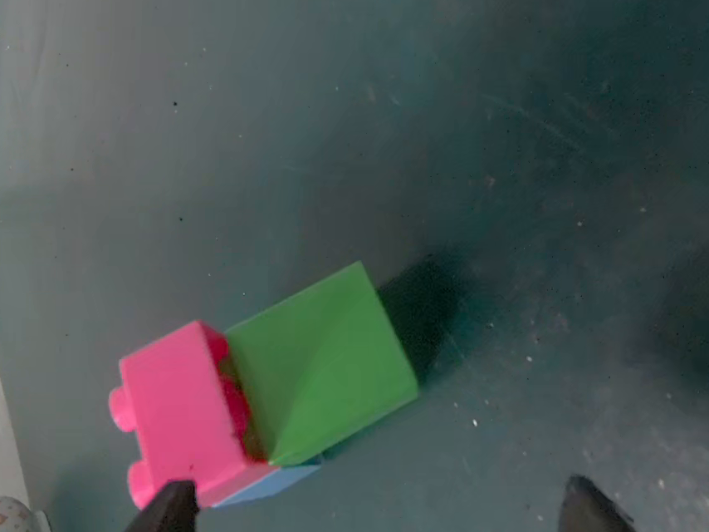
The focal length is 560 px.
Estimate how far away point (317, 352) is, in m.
0.14
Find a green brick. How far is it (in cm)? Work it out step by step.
Location: (317, 357)
Opposite edges: (249, 403), (392, 331)
Apparent span = sqrt((392 - 249)^2 + (403 - 331)^2) = 160 px
True span: about 3.8 cm
Distance = focal length * true span / apparent span = 560 * 3.8 / 160 = 13.3 cm
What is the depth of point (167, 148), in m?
0.27
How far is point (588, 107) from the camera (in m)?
0.12
